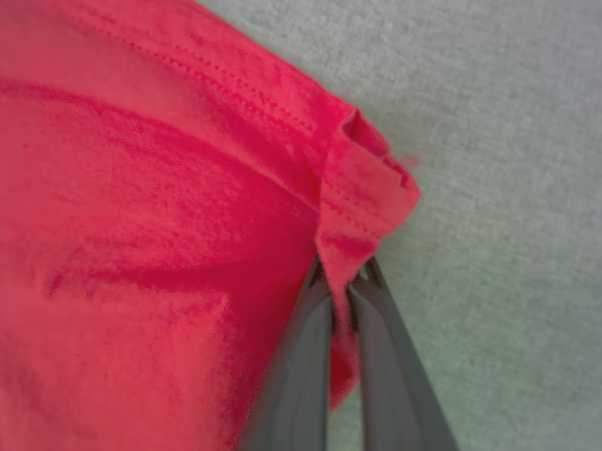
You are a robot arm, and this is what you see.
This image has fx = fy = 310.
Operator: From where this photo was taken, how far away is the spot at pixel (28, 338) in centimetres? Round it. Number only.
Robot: 11
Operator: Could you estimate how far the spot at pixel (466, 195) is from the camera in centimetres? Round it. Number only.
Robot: 9
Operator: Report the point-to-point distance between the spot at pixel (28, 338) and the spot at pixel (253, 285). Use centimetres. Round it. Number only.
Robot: 8
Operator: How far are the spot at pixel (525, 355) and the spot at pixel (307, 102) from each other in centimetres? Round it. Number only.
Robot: 11
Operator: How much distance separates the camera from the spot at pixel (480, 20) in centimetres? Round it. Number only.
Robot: 9
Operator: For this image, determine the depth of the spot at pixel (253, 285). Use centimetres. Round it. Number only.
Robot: 10
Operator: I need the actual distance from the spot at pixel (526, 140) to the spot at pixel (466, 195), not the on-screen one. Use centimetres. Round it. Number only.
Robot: 3
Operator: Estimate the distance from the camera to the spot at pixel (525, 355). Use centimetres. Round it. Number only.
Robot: 9
